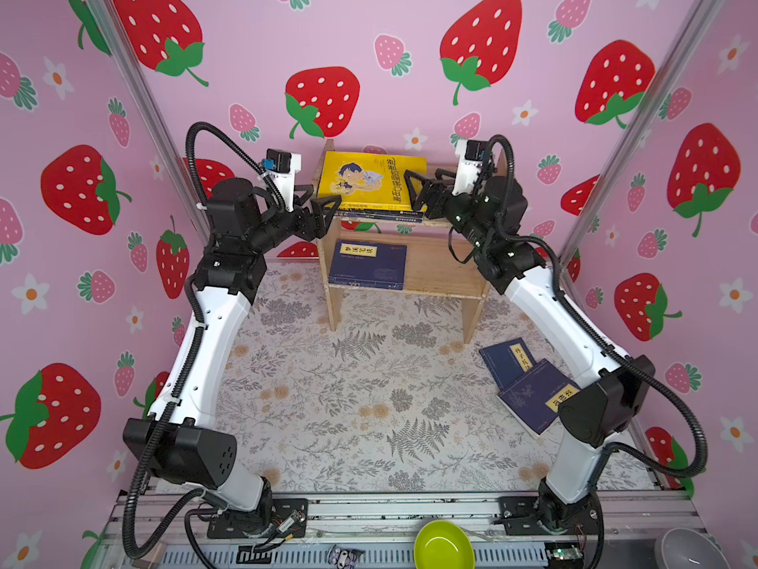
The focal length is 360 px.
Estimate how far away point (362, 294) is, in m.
1.155
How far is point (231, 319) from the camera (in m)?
0.489
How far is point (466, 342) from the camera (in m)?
1.032
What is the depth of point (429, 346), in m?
1.031
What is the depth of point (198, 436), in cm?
40.6
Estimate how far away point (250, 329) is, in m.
1.069
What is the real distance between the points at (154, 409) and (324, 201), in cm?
38.9
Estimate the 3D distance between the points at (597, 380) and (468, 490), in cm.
46.5
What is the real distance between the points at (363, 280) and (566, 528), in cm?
65.3
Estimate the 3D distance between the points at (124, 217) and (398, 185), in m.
0.608
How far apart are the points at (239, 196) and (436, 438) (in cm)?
69.0
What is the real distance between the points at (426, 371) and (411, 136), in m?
0.629
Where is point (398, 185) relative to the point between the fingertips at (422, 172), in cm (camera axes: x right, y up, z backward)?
-4.6, -2.4, -0.6
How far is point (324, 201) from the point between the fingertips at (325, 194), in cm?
7.4
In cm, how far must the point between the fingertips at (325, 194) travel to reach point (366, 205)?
7.9
